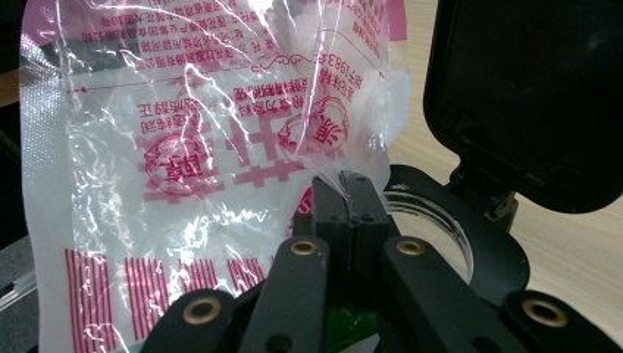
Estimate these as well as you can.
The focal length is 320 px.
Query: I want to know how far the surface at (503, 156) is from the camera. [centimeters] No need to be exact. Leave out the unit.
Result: 12
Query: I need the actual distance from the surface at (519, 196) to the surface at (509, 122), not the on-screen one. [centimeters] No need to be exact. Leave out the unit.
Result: 13
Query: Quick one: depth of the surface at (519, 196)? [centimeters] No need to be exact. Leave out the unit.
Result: 22
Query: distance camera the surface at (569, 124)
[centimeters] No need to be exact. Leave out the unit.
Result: 9
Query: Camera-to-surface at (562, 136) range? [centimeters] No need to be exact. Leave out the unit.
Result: 9
